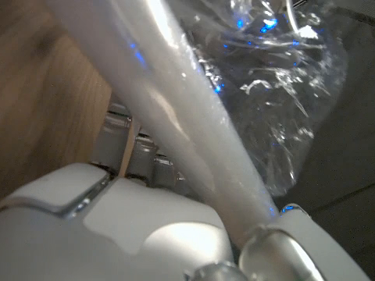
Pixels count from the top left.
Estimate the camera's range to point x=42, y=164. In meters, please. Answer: 0.137
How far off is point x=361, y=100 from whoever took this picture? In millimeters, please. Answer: 516
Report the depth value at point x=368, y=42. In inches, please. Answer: 24.2
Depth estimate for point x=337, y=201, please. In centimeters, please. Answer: 39.7
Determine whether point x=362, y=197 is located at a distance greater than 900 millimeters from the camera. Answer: no
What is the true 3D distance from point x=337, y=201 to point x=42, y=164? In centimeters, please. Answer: 53.8
